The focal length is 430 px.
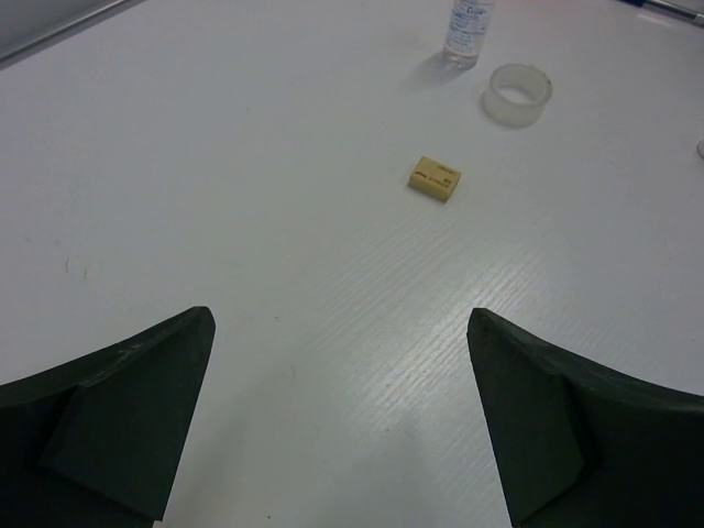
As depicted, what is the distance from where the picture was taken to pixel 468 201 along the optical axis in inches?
12.41

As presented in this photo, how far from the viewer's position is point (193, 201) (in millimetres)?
314

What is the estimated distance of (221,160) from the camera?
330 mm

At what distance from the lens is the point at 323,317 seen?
27.8 centimetres

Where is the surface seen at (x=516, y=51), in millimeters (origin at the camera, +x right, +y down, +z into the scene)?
(145, -197, 384)

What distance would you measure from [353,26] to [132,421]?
0.398m

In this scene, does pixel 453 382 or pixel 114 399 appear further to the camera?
pixel 453 382

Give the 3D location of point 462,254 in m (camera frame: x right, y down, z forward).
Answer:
(0.074, -0.010, 0.297)

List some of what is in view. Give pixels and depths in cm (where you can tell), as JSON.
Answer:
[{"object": "tan block eraser", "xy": [436, 177], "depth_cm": 31.0}, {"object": "clear tape ring", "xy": [516, 94]}]

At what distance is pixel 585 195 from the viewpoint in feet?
1.045

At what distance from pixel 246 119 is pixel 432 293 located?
0.673 ft

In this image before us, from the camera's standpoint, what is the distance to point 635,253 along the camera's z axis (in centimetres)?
29.8

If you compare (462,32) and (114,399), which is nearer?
(114,399)

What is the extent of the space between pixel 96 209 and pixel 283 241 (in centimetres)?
14.1

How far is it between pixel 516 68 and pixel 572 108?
57 millimetres

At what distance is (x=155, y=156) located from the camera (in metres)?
0.331

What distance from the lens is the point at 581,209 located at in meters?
0.313

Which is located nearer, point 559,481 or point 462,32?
point 559,481
